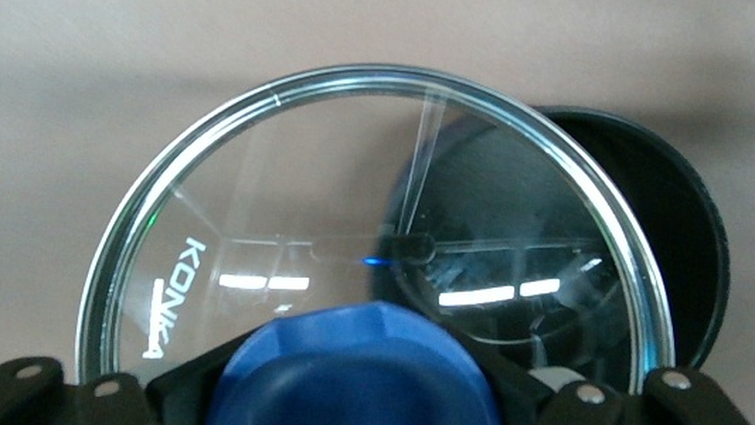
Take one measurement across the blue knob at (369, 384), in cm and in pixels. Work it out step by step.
Physical span ~ 5.7 cm
Edge pixels: (217, 384), (487, 384)
Span in pixels = 487 - 217 = 270 px
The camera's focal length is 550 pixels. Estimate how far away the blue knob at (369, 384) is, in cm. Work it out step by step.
Depth = focal length * physical span / span in pixels = 550 * 5.7 / 270 = 11.6 cm
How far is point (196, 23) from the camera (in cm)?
31.6
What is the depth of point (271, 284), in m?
0.266
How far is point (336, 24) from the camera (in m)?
0.318
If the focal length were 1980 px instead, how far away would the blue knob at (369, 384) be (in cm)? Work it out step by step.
Depth = focal length * physical span / span in pixels = 1980 * 5.7 / 270 = 41.8 cm
